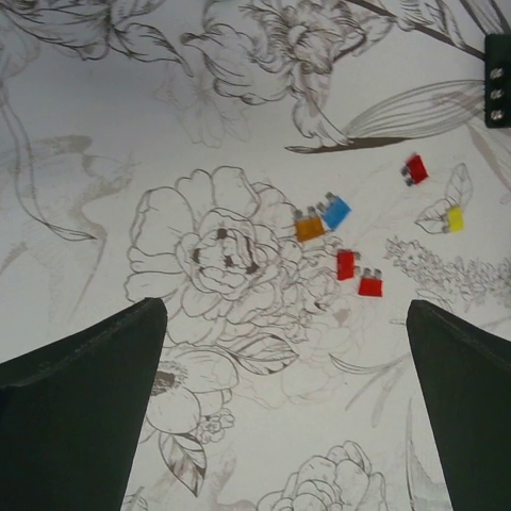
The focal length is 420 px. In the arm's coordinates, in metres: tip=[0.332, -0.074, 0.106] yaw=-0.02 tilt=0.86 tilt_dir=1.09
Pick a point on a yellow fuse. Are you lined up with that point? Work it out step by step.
Yellow fuse: pixel (454, 215)
Going straight down, the gripper lands at: (196, 267)
Offset right in the picture ≈ 0.204 m
Offset up in the picture ≈ 0.027 m
Picture right, in the arm's axes = (cos(yaw), sin(yaw)) = (cos(-0.02), sin(-0.02)) = (1.000, -0.020)
Picture up, in the arm's axes = (-sin(yaw), cos(yaw)) = (0.020, 1.000)
Move = offset right × picture right + offset up × picture up = 0.204 × (1.000, -0.020) + 0.027 × (0.020, 1.000) = (0.205, 0.023) m
Target = tip + move = (0.332, -0.074) + (0.205, 0.023) = (0.537, -0.051) m
Distance to move = √(0.205² + 0.023²) = 0.206 m
Lined up (within 0.02 m)? 0.206 ≥ 0.02, so no
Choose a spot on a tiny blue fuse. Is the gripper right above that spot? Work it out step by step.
Tiny blue fuse: pixel (338, 208)
Going straight down, the gripper lands at: (196, 267)
Offset right in the picture ≈ 0.095 m
Offset up in the picture ≈ 0.034 m
Picture right, in the arm's axes = (cos(yaw), sin(yaw)) = (cos(-0.02), sin(-0.02)) = (1.000, -0.020)
Picture up, in the arm's axes = (-sin(yaw), cos(yaw)) = (0.020, 1.000)
Move = offset right × picture right + offset up × picture up = 0.095 × (1.000, -0.020) + 0.034 × (0.020, 1.000) = (0.096, 0.032) m
Target = tip + move = (0.332, -0.074) + (0.096, 0.032) = (0.428, -0.042) m
Distance to move = √(0.096² + 0.032²) = 0.101 m
Lined up (within 0.02 m)? 0.101 ≥ 0.02, so no
